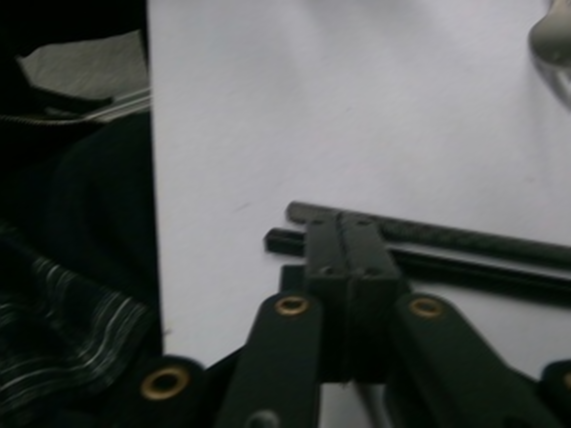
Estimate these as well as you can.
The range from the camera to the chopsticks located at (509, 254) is 10.3 cm.
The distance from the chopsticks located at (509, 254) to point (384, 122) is 6.0 cm.
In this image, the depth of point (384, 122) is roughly 13.5 cm.
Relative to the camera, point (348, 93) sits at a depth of 14.6 cm.
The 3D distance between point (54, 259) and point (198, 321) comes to 16.4 cm.
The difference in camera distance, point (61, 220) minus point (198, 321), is 12.7 cm.
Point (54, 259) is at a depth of 23.6 cm.
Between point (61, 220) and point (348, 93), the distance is 19.6 cm.
